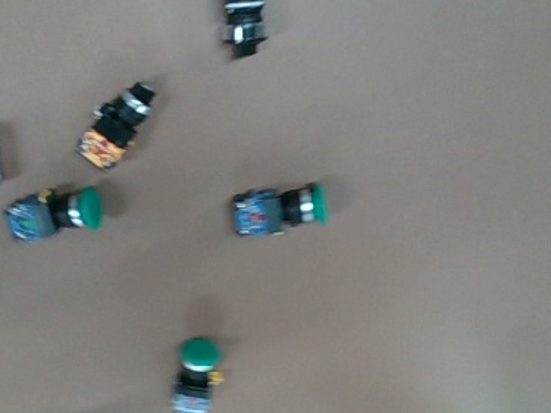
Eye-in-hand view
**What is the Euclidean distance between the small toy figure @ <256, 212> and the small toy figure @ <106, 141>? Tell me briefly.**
approx 139 mm

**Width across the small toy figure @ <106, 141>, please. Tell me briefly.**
I'd estimate 36 mm.

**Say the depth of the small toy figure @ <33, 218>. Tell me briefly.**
The depth is 494 mm.

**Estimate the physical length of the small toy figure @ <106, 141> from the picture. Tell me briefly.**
My estimate is 75 mm.

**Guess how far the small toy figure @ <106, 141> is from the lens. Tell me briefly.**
I'd estimate 469 mm.

